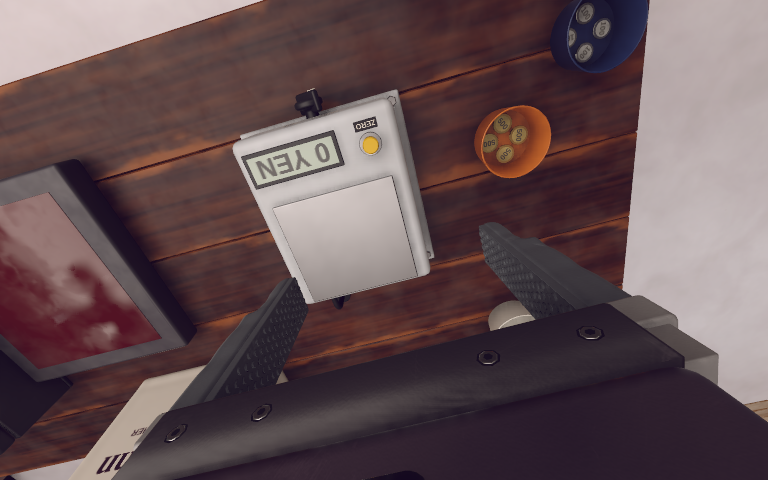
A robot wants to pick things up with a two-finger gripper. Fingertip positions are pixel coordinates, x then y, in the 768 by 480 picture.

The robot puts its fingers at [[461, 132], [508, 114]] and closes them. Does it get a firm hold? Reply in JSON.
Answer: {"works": true}

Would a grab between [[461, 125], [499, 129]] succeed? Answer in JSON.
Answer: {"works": true}

